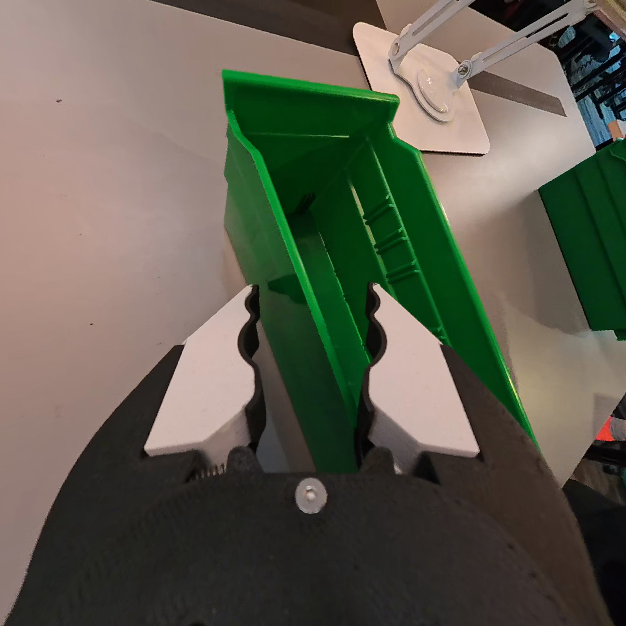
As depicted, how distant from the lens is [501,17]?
2008mm

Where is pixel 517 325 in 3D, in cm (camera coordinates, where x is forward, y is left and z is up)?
(35.4, -27.5, -1.7)

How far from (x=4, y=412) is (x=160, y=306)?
86 millimetres

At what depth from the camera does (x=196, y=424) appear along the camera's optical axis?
0.216ft

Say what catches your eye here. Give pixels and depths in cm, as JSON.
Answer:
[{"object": "beige table", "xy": [101, 203], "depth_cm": 16.6}, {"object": "green plastic bin", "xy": [305, 142], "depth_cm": 15.0}, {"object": "white flat base plate", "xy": [456, 134], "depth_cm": 37.1}]

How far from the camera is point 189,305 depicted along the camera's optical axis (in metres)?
0.177

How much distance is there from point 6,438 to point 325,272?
0.688 ft

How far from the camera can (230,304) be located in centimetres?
11.2

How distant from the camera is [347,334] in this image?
0.220 m

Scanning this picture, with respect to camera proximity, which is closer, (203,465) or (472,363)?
(203,465)

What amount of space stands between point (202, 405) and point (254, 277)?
0.106m

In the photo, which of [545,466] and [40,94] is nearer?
[545,466]

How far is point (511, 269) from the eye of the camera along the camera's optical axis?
14.73 inches

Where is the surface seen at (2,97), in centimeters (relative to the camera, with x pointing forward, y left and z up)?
(15.4, 18.2, 12.6)

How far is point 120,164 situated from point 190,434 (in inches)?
7.76

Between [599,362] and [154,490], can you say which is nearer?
[154,490]

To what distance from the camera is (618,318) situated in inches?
16.06

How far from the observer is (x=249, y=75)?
10.6 cm
